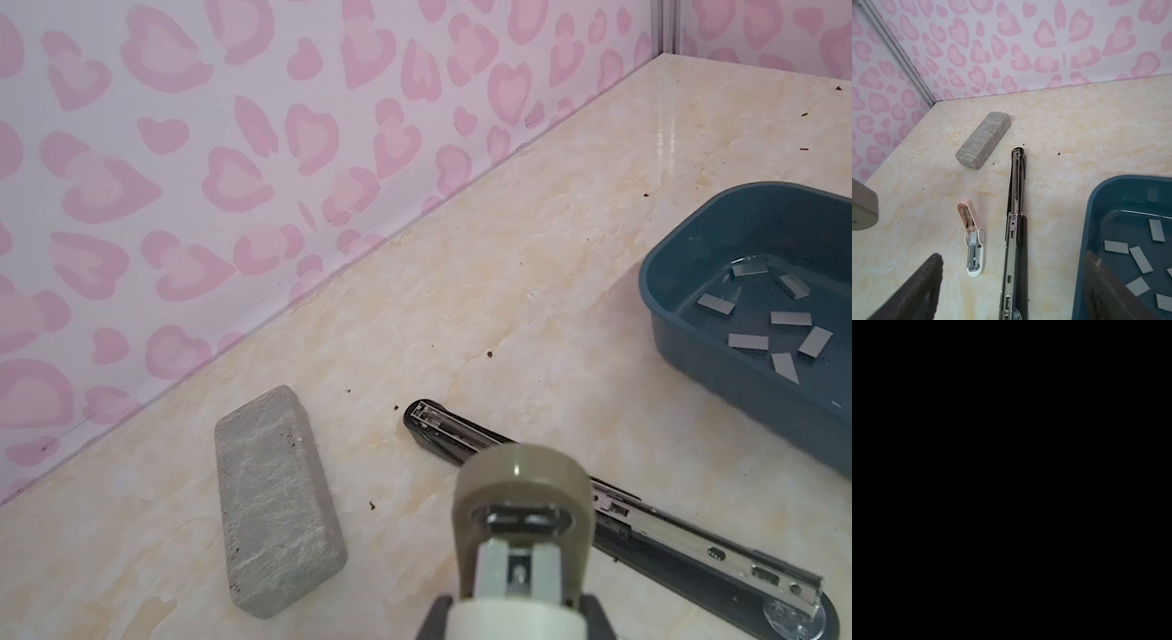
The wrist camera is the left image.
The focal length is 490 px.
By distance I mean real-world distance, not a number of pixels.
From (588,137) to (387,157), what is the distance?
25.6 centimetres

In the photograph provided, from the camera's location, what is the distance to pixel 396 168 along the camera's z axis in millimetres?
617

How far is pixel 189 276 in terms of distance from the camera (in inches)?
21.88

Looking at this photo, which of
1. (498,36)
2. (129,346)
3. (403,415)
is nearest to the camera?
(403,415)

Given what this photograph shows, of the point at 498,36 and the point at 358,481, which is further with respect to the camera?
the point at 498,36

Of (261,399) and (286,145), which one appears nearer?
(261,399)

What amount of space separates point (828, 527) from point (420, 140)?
544 mm

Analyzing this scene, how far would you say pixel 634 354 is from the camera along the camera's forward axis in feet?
1.202

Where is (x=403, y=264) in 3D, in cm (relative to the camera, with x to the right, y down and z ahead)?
(-1.9, -5.7, 56.2)

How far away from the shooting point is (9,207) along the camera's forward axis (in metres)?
0.471

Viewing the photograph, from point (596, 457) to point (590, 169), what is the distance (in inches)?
14.22

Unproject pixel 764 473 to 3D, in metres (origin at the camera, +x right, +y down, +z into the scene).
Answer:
(0.212, 0.090, 0.270)

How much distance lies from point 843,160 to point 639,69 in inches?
13.69

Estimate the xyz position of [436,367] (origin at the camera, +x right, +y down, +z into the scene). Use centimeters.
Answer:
(1.3, 4.0, 43.7)

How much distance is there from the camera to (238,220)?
557 millimetres

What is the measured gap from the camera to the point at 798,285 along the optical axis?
343 millimetres

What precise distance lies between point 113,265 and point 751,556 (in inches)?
22.24

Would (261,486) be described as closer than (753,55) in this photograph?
Yes

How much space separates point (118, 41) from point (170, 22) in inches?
1.70

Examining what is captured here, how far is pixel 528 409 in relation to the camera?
37.0 cm

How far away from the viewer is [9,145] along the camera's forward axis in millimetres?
457

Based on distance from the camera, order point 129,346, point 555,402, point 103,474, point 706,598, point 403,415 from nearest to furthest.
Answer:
point 706,598 → point 555,402 → point 403,415 → point 103,474 → point 129,346

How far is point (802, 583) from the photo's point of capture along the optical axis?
0.204 metres
